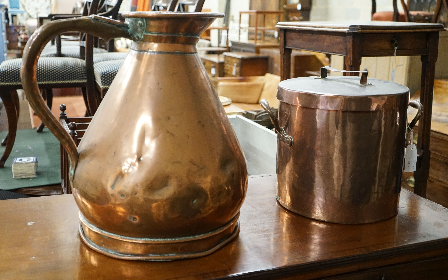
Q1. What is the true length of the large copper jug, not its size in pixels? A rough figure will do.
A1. 15 inches.

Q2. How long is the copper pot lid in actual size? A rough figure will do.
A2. 9 inches.

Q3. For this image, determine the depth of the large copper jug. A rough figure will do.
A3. 40 inches.

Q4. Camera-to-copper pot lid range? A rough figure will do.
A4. 46 inches.

